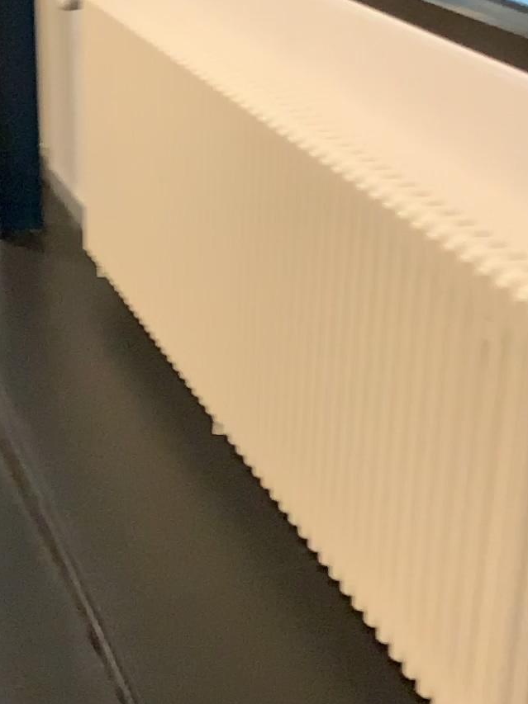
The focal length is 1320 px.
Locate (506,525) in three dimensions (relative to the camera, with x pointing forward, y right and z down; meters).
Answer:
(1.85, 0.33, 0.24)

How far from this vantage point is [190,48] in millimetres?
2838

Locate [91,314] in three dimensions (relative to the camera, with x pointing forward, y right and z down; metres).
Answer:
(3.56, -0.47, -0.10)

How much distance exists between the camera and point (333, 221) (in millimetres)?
2187

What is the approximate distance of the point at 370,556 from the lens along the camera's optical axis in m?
2.21

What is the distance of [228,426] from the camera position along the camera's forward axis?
280 centimetres

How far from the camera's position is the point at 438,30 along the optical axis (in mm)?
1990

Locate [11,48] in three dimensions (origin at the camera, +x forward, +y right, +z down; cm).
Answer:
(392, -77, -92)

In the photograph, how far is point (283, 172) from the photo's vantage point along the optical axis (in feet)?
7.71

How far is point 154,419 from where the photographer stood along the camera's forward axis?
3069 millimetres

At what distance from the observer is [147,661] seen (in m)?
2.31

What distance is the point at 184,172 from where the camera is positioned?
2854 mm
